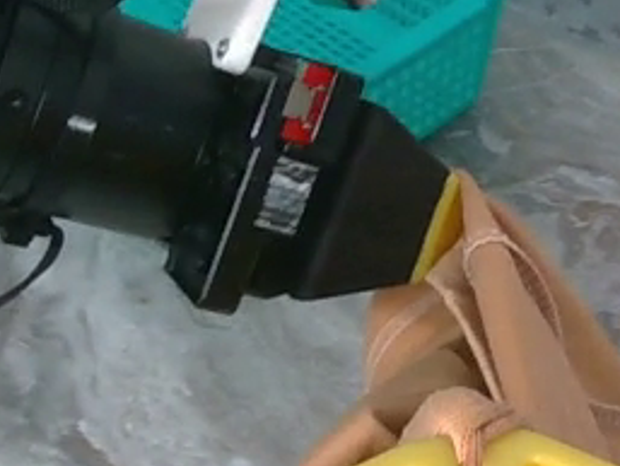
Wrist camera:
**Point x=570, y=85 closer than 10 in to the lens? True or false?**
False.

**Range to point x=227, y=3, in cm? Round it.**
Somewhere near 26 cm.

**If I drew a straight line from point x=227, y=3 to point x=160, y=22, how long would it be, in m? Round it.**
About 0.45 m apart.

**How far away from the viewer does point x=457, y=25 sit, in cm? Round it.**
It's about 46 cm away.

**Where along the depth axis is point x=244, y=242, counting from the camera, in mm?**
I'd estimate 234 mm.

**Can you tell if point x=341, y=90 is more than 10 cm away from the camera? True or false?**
True.

